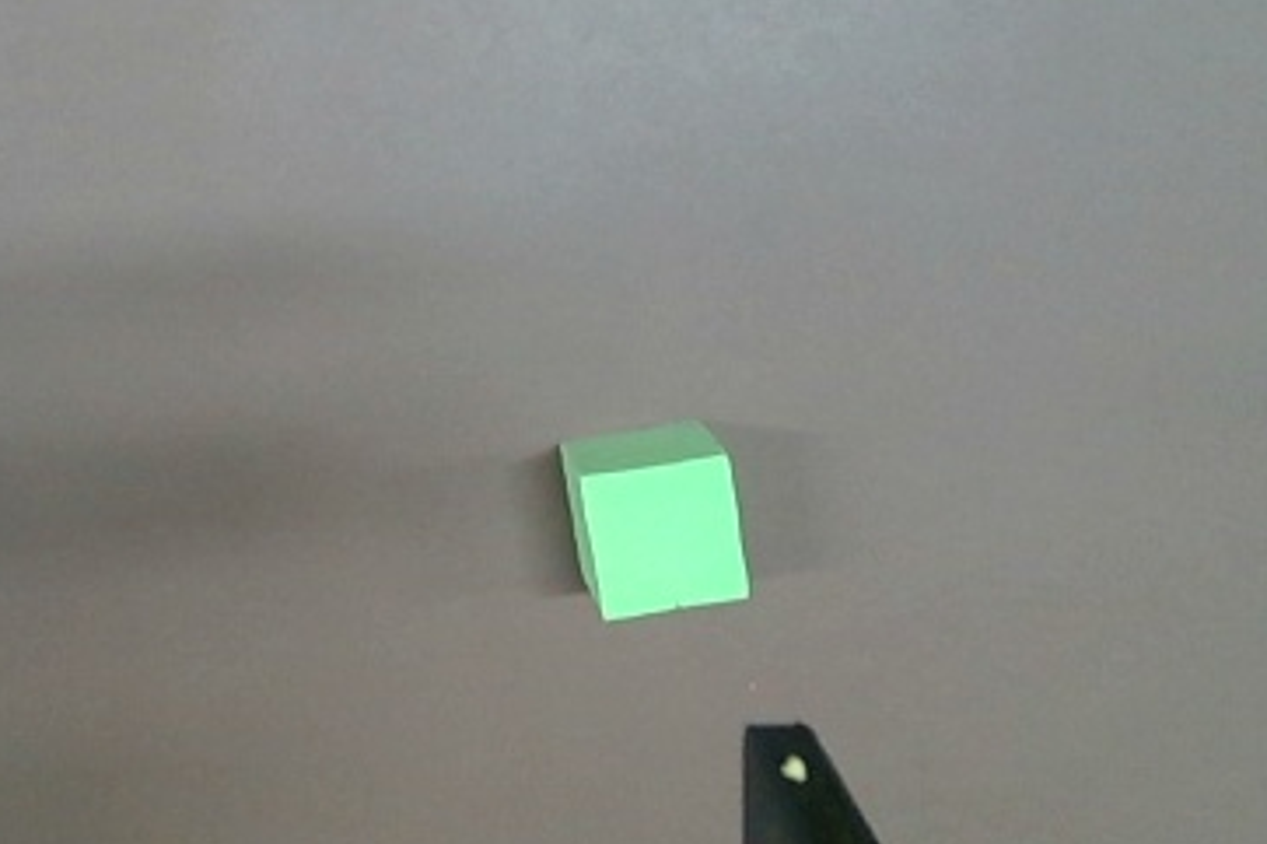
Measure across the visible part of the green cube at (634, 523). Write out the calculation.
Physical span ≈ 6.4 cm
Opposite edges: (574, 534), (736, 507)
Span in pixels = √((736 - 574)² + (534 - 507)²) = 164 px
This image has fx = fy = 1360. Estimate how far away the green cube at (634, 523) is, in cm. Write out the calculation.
Depth = focal length × physical span / span in pixels = 1360 × 6.4 / 164 = 53.1 cm
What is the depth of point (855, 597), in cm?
59.5
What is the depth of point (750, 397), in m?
0.58
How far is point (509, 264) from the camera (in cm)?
57.8
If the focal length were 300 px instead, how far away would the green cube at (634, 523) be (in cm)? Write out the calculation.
Depth = focal length × physical span / span in pixels = 300 × 6.4 / 164 = 11.7 cm
